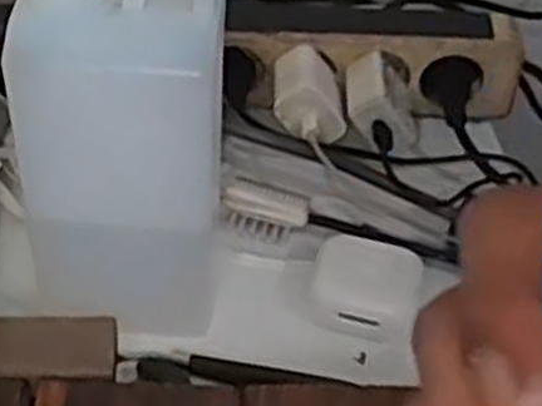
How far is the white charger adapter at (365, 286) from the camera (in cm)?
50.9
